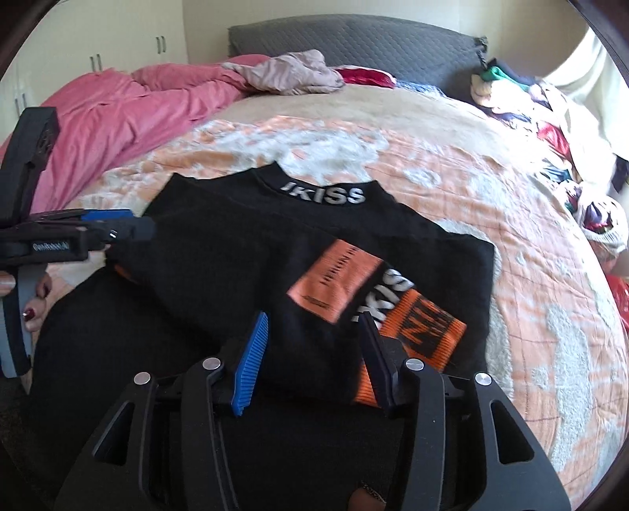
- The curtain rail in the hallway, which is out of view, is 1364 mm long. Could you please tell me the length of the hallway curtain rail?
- 1364 mm
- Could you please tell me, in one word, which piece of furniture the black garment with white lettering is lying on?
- Bed
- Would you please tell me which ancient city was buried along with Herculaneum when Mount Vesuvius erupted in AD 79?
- Pompeii
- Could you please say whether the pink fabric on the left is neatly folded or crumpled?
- Crumpled and bunched up
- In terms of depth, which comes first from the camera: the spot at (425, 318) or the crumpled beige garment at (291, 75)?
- the spot at (425, 318)
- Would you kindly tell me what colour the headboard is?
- The headboard is grey.
